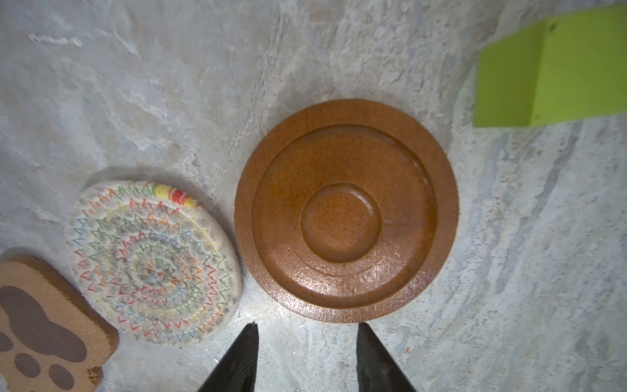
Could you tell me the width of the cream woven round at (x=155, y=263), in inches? Approx. 4.2 in
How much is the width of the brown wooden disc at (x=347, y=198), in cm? Approx. 11.1 cm
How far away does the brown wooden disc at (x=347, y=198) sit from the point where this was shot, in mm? Approx. 114 mm
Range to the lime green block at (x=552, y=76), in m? Approx. 0.071 m
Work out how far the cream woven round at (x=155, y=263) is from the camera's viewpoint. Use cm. Approx. 13.5 cm
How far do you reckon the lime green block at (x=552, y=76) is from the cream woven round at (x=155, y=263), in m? Approx. 0.196 m
